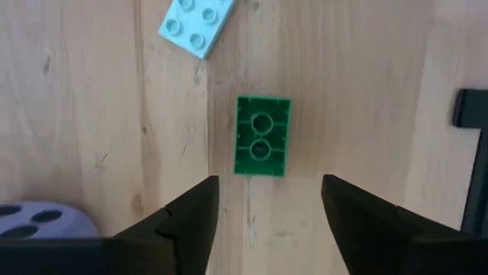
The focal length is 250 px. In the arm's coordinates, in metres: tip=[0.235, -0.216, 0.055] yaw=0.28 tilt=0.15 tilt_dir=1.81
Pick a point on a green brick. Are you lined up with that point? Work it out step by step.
Green brick: pixel (263, 111)
Spot straight below the gripper: (262, 158)
Offset right in the image ≈ 0.001 m
Offset up in the image ≈ 0.028 m
Image right, in the arm's axes = (cos(yaw), sin(yaw)) = (cos(0.28), sin(0.28)) = (0.961, 0.276)
Image up, in the arm's axes = (-sin(yaw), cos(yaw)) = (-0.276, 0.961)
Move = offset right × image right + offset up × image up = 0.001 × (0.961, 0.276) + 0.028 × (-0.276, 0.961) = (-0.007, 0.027) m
Goal = tip + move = (0.235, -0.216) + (-0.007, 0.027) = (0.228, -0.189) m
Distance to move = √((-0.007)² + 0.027²) = 0.028 m
Lined up (within 0.02 m)? 0.028 ≥ 0.02, so no
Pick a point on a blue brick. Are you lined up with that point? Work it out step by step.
Blue brick: pixel (194, 22)
Spot straight below the gripper: (262, 158)
Offset right in the image ≈ -0.041 m
Offset up in the image ≈ 0.079 m
Image right, in the arm's axes = (cos(yaw), sin(yaw)) = (cos(0.28), sin(0.28)) = (0.961, 0.276)
Image up, in the arm's axes = (-sin(yaw), cos(yaw)) = (-0.276, 0.961)
Move = offset right × image right + offset up × image up = -0.041 × (0.961, 0.276) + 0.079 × (-0.276, 0.961) = (-0.061, 0.065) m
Goal = tip + move = (0.235, -0.216) + (-0.061, 0.065) = (0.174, -0.151) m
Distance to move = √((-0.061)² + 0.065²) = 0.089 m
Lined up (within 0.02 m)? 0.089 ≥ 0.02, so no
